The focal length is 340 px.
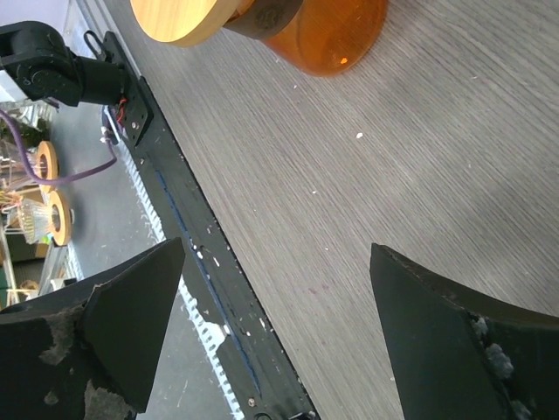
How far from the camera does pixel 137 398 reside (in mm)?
106

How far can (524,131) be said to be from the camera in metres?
0.192

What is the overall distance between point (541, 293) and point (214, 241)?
308 millimetres

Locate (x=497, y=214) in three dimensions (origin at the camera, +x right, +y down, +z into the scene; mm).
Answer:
(131, 3, 204)

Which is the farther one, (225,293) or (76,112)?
(76,112)

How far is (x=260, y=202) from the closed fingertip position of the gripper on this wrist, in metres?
0.196

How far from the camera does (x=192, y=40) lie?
175 mm

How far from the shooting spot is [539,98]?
0.187 m

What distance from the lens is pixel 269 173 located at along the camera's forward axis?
1.091 feet

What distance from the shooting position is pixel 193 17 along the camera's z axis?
163mm

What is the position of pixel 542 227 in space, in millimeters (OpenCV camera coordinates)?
(147, 10, 190)

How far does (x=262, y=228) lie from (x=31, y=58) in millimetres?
340

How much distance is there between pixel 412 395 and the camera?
10.3 centimetres

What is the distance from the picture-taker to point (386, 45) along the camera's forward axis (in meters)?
0.243

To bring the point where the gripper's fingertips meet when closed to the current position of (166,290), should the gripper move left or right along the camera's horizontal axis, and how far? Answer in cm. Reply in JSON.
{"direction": "left", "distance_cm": 4.2}

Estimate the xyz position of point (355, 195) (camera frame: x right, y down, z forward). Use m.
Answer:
(0.058, -0.011, 0.270)

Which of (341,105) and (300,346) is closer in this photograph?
(341,105)

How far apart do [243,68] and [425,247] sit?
0.806 ft

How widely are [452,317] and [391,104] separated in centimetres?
19.7

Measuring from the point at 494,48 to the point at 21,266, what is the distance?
4.167 m

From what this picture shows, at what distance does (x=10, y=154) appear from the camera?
0.779 metres

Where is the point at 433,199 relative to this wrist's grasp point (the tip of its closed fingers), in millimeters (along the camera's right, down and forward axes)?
(106, -25, 80)

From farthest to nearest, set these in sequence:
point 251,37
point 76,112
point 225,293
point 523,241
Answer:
point 76,112 → point 225,293 → point 251,37 → point 523,241

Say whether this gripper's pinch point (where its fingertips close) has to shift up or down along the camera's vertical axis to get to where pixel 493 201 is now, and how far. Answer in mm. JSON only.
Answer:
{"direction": "up", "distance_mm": 23}

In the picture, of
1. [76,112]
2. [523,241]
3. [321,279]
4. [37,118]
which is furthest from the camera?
[37,118]

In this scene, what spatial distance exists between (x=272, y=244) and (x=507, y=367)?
0.280 metres

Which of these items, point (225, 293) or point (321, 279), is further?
point (225, 293)
